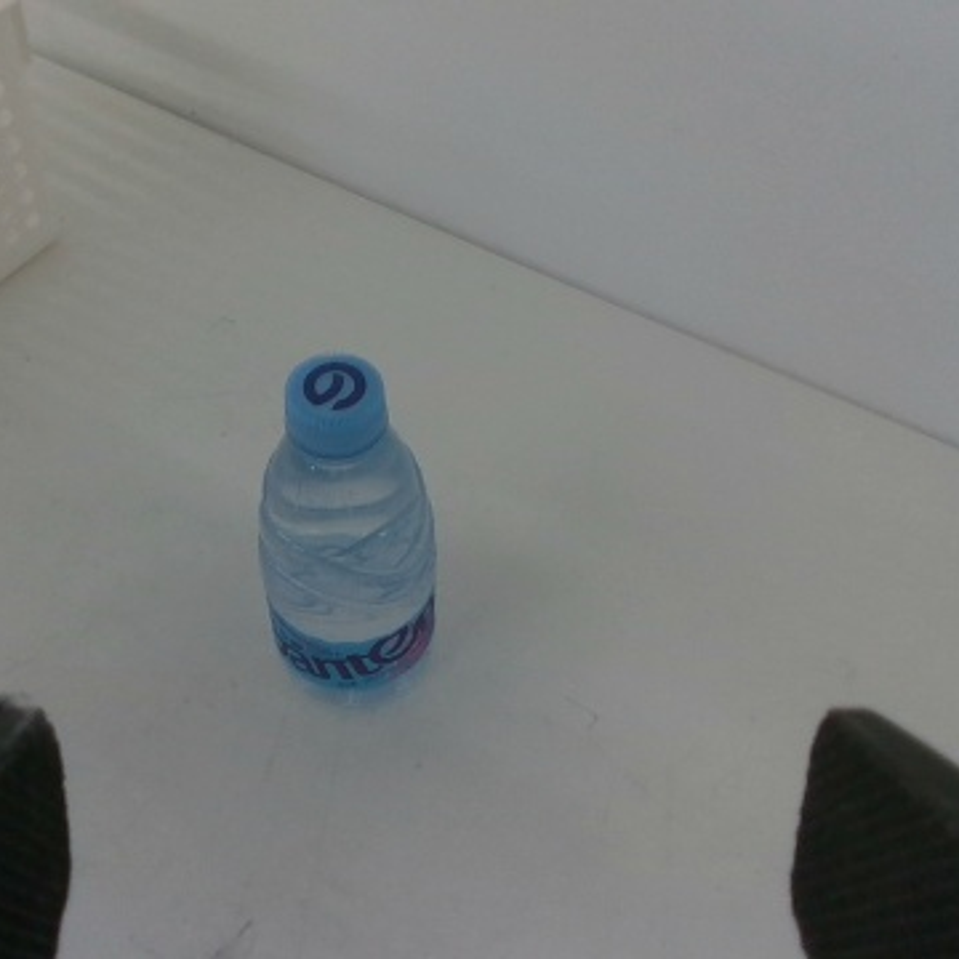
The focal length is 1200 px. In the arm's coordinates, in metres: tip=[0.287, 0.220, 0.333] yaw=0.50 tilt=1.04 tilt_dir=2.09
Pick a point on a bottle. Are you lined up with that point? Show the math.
Bottle: pixel (347, 510)
Spot straight below the gripper: below the picture
Error right in the picture ≈ -0.019 m
Error up in the picture ≈ 0.193 m
Picture right, in the arm's axes = (cos(yaw), sin(yaw)) = (cos(0.50), sin(0.50)) = (0.878, 0.479)
Picture up, in the arm's axes = (-sin(yaw), cos(yaw)) = (-0.479, 0.878)
Move = error right × picture right + error up × picture up = -0.019 × (0.878, 0.479) + 0.193 × (-0.479, 0.878) = (-0.109, 0.160) m
New position = tip + move = (0.287, 0.220) + (-0.109, 0.160) = (0.178, 0.380) m
Distance to move = √((-0.109)² + 0.160²) = 0.194 m
Lined up (within 0.02 m)? 0.194 ≥ 0.02, so no
